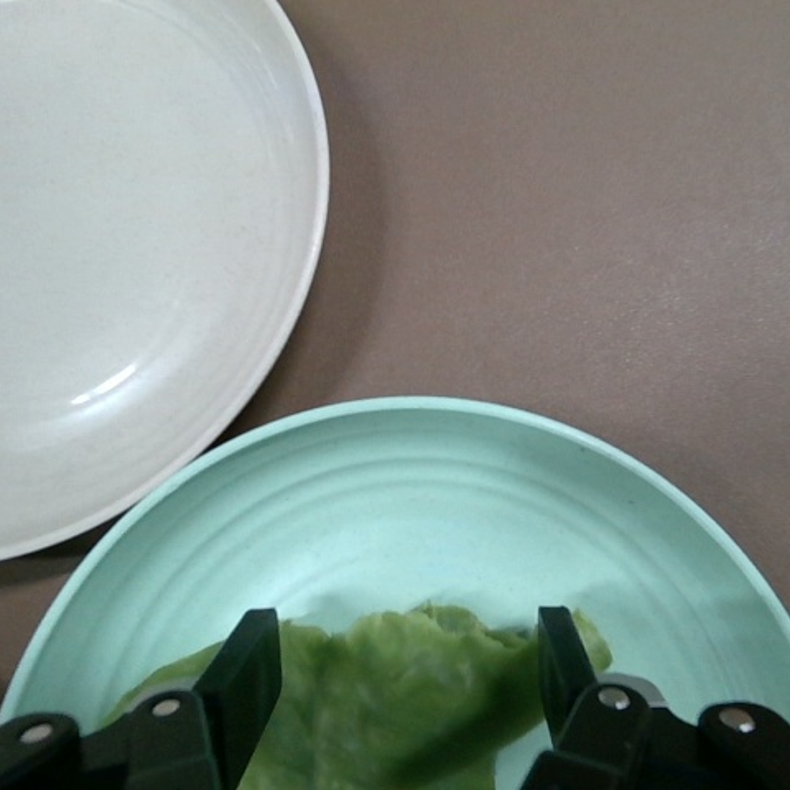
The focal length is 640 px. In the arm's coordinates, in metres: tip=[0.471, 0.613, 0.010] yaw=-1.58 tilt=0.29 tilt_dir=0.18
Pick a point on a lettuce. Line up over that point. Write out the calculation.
Lettuce: pixel (389, 700)
Going straight down, the gripper lands at: (408, 629)
Gap right in the picture ≈ -0.002 m
Gap up in the picture ≈ -0.012 m
Picture right, in the arm's axes = (cos(yaw), sin(yaw)) = (cos(-1.58), sin(-1.58)) = (-0.009, -1.000)
Picture up, in the arm's axes = (-sin(yaw), cos(yaw)) = (1.000, -0.009)
Move = gap right · picture right + gap up · picture up = -0.002 · (-0.009, -1.000) + (-0.012) · (1.000, -0.009) = (-0.012, 0.002) m
Target = tip + move = (0.471, 0.613) + (-0.012, 0.002) = (0.459, 0.615) m
Length of the move = √((-0.012)² + 0.002²) = 0.012 m
Lined up already (within 0.02 m)? 0.012 < 0.02, so yes
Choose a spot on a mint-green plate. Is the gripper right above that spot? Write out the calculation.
Mint-green plate: pixel (415, 496)
Going straight down, the gripper lands at: (408, 629)
Gap right in the picture ≈ 0.003 m
Gap up in the picture ≈ 0.034 m
Picture right, in the arm's axes = (cos(yaw), sin(yaw)) = (cos(-1.58), sin(-1.58)) = (-0.009, -1.000)
Picture up, in the arm's axes = (-sin(yaw), cos(yaw)) = (1.000, -0.009)
Move = gap right · picture right + gap up · picture up = 0.003 · (-0.009, -1.000) + 0.034 · (1.000, -0.009) = (0.034, -0.003) m
Target = tip + move = (0.471, 0.613) + (0.034, -0.003) = (0.505, 0.610) m
Length of the move = √(0.034² + (-0.003)²) = 0.034 m
Lined up (within 0.02 m)? 0.034 ≥ 0.02, so no
